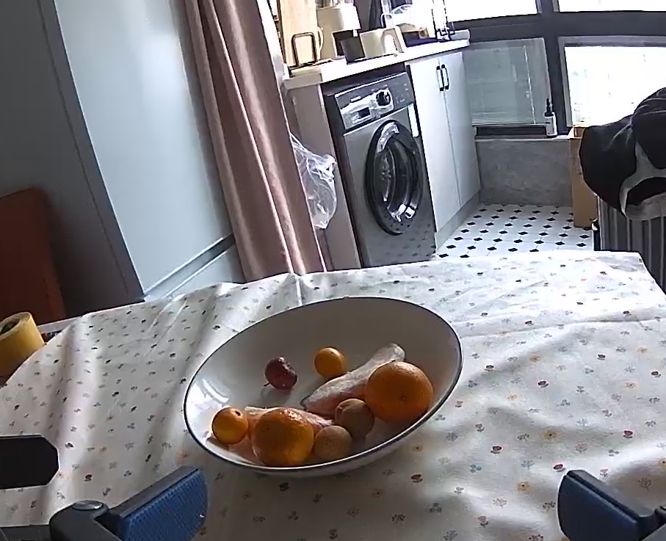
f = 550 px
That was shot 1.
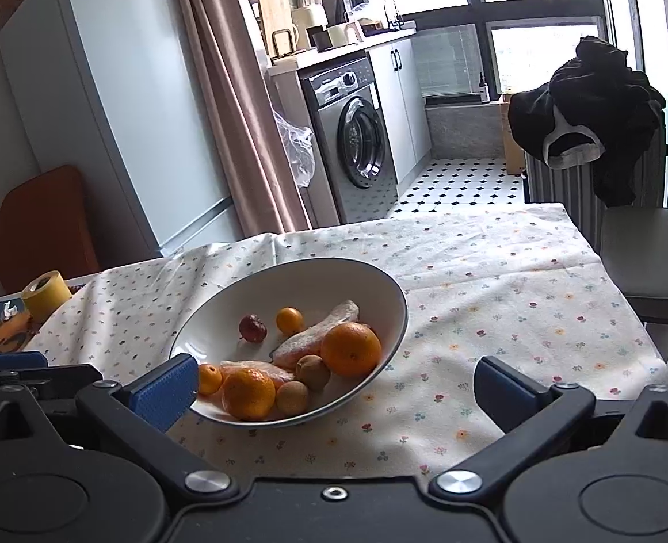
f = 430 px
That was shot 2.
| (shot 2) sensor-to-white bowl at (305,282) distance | 429 mm. |
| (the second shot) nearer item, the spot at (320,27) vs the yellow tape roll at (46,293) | The yellow tape roll at (46,293). |
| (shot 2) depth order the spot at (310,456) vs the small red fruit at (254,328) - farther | The small red fruit at (254,328). |
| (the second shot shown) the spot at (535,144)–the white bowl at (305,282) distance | 942 mm. |
